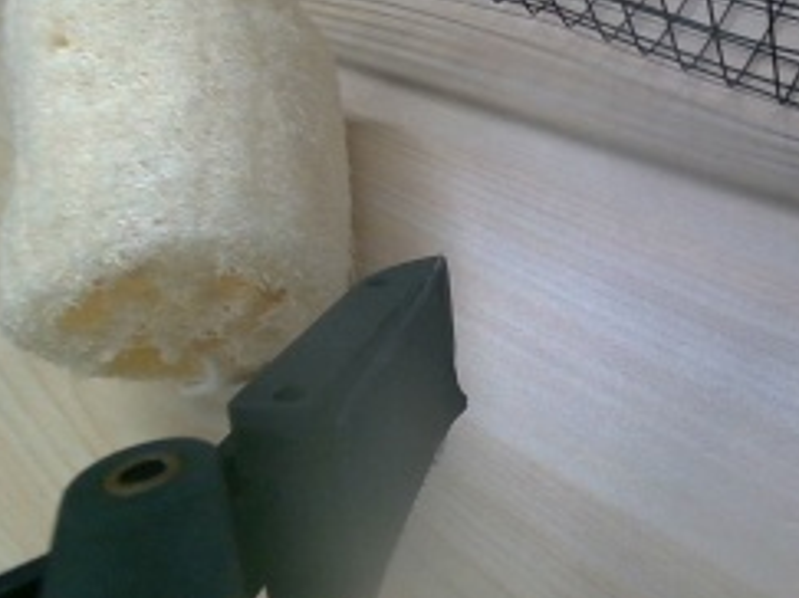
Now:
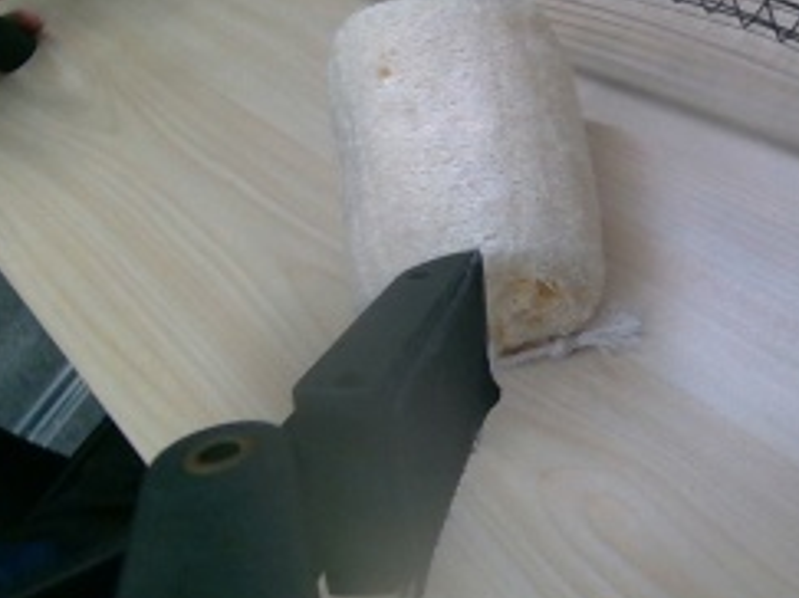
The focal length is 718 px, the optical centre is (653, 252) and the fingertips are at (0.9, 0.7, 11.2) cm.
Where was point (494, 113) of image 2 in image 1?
[194, 85]
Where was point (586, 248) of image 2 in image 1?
[307, 239]
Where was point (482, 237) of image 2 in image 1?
[151, 221]
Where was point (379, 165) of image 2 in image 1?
[36, 145]
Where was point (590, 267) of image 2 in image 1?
[311, 262]
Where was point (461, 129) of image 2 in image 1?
[147, 102]
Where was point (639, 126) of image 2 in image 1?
[419, 122]
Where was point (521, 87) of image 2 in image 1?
[236, 59]
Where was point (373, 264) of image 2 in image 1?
[16, 264]
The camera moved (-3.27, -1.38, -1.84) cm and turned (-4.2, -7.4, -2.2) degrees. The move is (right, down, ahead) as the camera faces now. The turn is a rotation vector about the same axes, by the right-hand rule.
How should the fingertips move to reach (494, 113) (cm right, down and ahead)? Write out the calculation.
In image 1: (194, 85)
Lens distortion: small
Corrected for the turn = (194, 85) rotated by (4.2, 7.4, 2.2) degrees = (315, 27)
Shift in x = 315 - 494 = -179 px
Pixels from centre = 315 - 653 = -338 px
Depth = (focal length * move right - pixels from centre * move ahead) / shift = (718 * (-3.27) - (-338) * (-1.84)) / (-179) = (-2347.86 - 621.92) / (-179) = -2969.78 / (-179) = 16.6 cm
Right of the camera = (x - centre x) * depth / focal length = (494 - 653) * 16.6 / 718 = -3.7 cm
Down from the camera = (y - centre y) * depth / focal length = (113 - 252) * 16.6 / 718 = -3.2 cm
Offset = (right, down, depth) - fingertips = (-3.7, -3.2, 16.6) - (0.9, 0.7, 11.2) = (-4.6, -3.9, 5.4) cm
Would the fingertips close on that exact spot? no
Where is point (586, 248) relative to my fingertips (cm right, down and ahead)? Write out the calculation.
In image 1: (307, 239)
Lens distortion: small
Corrected for the turn = (307, 239) rotated by (4.2, 7.4, 2.2) degrees = (416, 177)
Shift in x = 416 - 586 = -170 px
Pixels from centre = 416 - 653 = -237 px
Depth = (focal length * move right - pixels from centre * move ahead) / shift = (718 * (-3.27) - (-237) * (-1.84)) / (-170) = (-2347.86 - 436.08) / (-170) = -2783.94 / (-170) = 16.4 cm
Right of the camera = (x - centre x) * depth / focal length = (586 - 653) * 16.4 / 718 = -1.5 cm
Down from the camera = (y - centre y) * depth / focal length = (248 - 252) * 16.4 / 718 = -0.1 cm
Offset = (right, down, depth) - fingertips = (-1.5, -0.1, 16.4) - (0.9, 0.7, 11.2) = (-2.4, -0.8, 5.2) cm
Would the fingertips close on that exact spot? no
